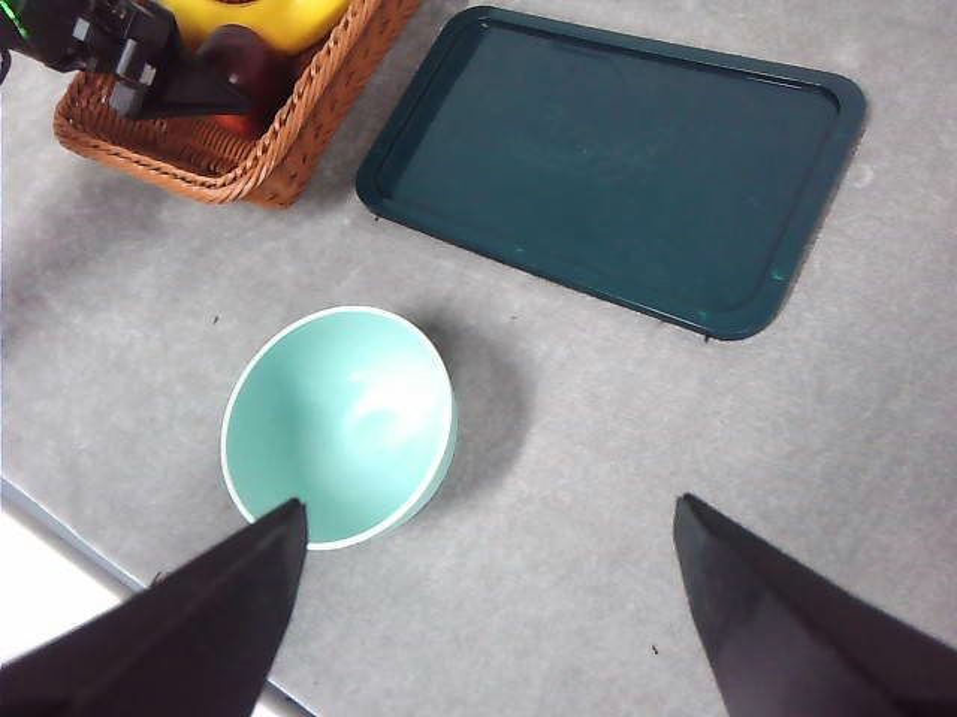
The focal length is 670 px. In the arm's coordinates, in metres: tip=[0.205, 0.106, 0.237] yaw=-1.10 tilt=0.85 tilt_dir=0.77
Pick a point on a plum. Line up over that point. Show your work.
Plum: at (247, 61)
Spot straight below the gripper: (635, 610)
Gap right in the picture ≈ -0.206 m
Gap up in the picture ≈ 0.323 m
Picture right, in the arm's axes = (cos(yaw), sin(yaw)) = (cos(-1.10), sin(-1.10)) = (0.454, -0.891)
Picture up, in the arm's axes = (-sin(yaw), cos(yaw)) = (0.891, 0.454)
Move = gap right × picture right + gap up × picture up = -0.206 × (0.454, -0.891) + 0.323 × (0.891, 0.454) = (0.194, 0.330) m
Goal = tip + move = (0.205, 0.106) + (0.194, 0.330) = (0.399, 0.436) m
Distance to move = √(0.194² + 0.330²) = 0.383 m
Lined up before moving (within 0.02 m)? 0.383 ≥ 0.02, so no
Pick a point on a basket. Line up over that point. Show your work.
Basket: at (286, 142)
Spot straight below the gripper: (635, 610)
Gap right in the picture ≈ -0.168 m
Gap up in the picture ≈ 0.249 m
Picture right, in the arm's axes = (cos(yaw), sin(yaw)) = (cos(-1.10), sin(-1.10)) = (0.454, -0.891)
Picture up, in the arm's axes = (-sin(yaw), cos(yaw)) = (0.891, 0.454)
Move = gap right × picture right + gap up × picture up = -0.168 × (0.454, -0.891) + 0.249 × (0.891, 0.454) = (0.146, 0.263) m
Goal = tip + move = (0.205, 0.106) + (0.146, 0.263) = (0.351, 0.369) m
Distance to move = √(0.146² + 0.263²) = 0.301 m
Lined up before moving (within 0.02 m)? 0.301 ≥ 0.02, so no
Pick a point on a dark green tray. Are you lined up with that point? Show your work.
Dark green tray: at (613, 166)
Spot straight below the gripper: (635, 610)
Gap right in the picture ≈ 0.010 m (measured in the arm's xy plane; from this camera angle, the point appears left of the landing spot)
Gap up in the picture ≈ 0.237 m
Picture right, in the arm's axes = (cos(yaw), sin(yaw)) = (cos(-1.10), sin(-1.10)) = (0.454, -0.891)
Picture up, in the arm's axes = (-sin(yaw), cos(yaw)) = (0.891, 0.454)
Move = gap right × picture right + gap up × picture up = 0.010 × (0.454, -0.891) + 0.237 × (0.891, 0.454) = (0.216, 0.099) m
Goal = tip + move = (0.205, 0.106) + (0.216, 0.099) = (0.421, 0.205) m
Distance to move = √(0.216² + 0.099²) = 0.238 m
Lined up (within 0.02 m)? 0.238 ≥ 0.02, so no
